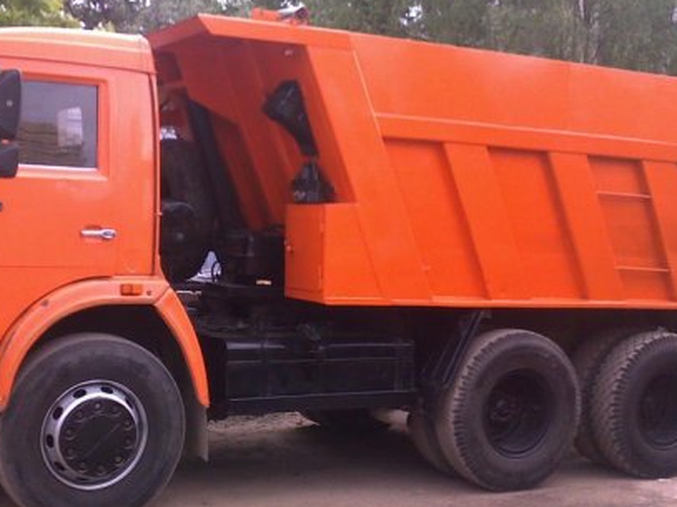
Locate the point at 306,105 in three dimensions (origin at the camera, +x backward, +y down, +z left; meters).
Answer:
(-6.52, -0.89, 0.19)

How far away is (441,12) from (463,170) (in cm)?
1303

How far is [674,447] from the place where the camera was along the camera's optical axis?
26.1 feet

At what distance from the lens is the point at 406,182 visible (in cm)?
673

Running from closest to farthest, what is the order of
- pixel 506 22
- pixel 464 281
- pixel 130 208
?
1. pixel 130 208
2. pixel 464 281
3. pixel 506 22

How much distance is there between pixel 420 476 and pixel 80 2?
1584 centimetres

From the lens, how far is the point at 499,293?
23.3 ft

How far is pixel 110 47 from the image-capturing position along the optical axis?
5939 millimetres

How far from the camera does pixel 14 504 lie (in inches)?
247

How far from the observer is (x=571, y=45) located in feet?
57.0

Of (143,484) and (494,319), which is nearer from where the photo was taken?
(143,484)

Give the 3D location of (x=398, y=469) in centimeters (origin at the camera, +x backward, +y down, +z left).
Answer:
(-786, 155, -43)

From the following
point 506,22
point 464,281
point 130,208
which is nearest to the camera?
point 130,208

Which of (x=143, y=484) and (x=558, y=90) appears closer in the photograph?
(x=143, y=484)

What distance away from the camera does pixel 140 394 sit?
5889 millimetres

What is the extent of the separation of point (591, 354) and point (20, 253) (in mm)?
4151

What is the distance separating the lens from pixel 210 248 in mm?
7194

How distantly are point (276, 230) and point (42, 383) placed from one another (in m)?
2.09

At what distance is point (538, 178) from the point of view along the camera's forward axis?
23.8ft

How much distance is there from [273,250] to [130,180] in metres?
1.43

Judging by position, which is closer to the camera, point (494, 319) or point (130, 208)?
point (130, 208)

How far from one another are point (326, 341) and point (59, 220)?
195 centimetres

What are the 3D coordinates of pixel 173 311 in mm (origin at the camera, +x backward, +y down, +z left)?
(-5987, 323, 913)
